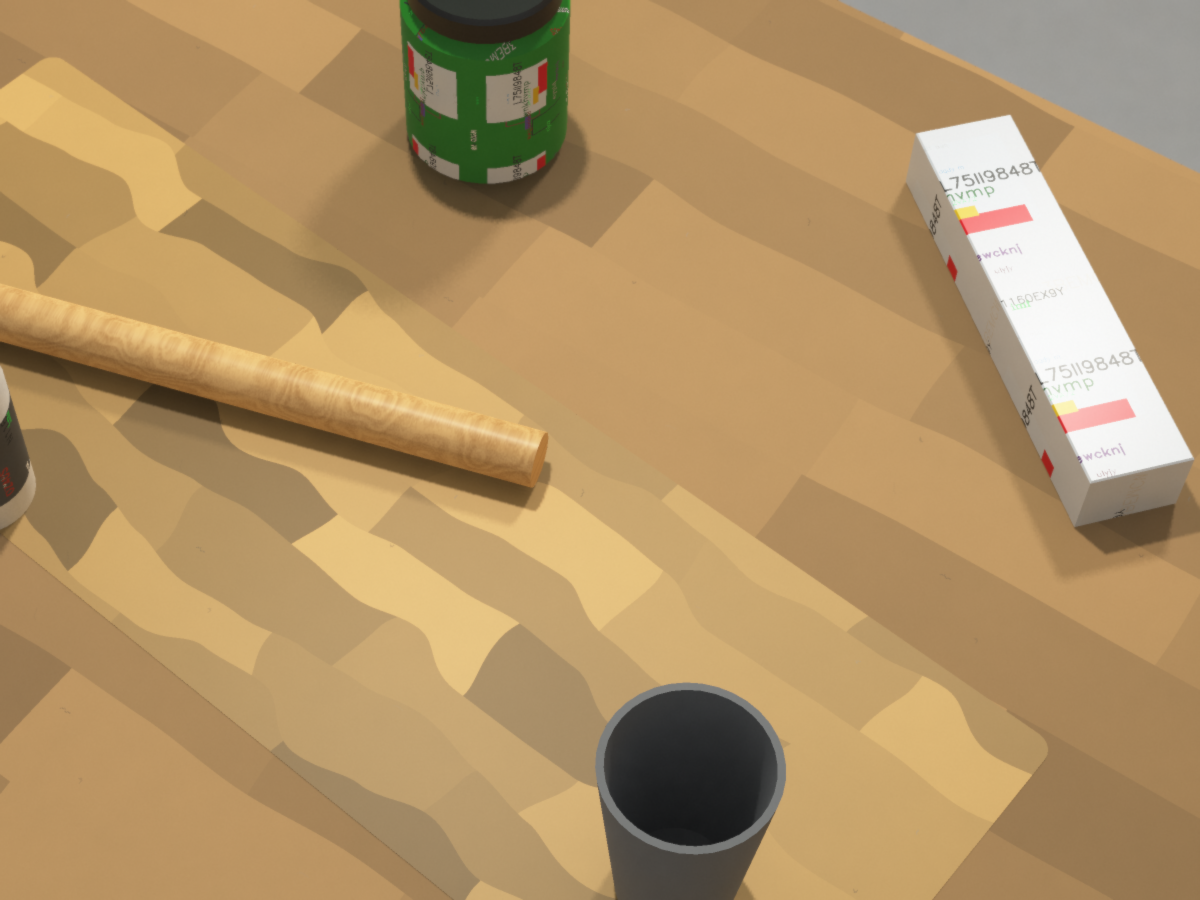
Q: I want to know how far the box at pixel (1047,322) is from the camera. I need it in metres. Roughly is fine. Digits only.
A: 0.99
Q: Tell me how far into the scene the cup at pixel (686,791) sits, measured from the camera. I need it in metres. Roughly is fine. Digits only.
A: 0.86
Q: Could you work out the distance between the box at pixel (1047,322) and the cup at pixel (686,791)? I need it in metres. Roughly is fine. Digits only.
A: 0.28
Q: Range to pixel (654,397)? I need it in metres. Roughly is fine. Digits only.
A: 1.01
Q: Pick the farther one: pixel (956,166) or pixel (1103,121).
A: pixel (1103,121)
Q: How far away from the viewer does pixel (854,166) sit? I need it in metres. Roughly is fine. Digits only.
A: 1.09
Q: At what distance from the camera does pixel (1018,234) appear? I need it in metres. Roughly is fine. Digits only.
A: 1.02
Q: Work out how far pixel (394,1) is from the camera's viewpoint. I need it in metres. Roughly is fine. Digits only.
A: 1.14
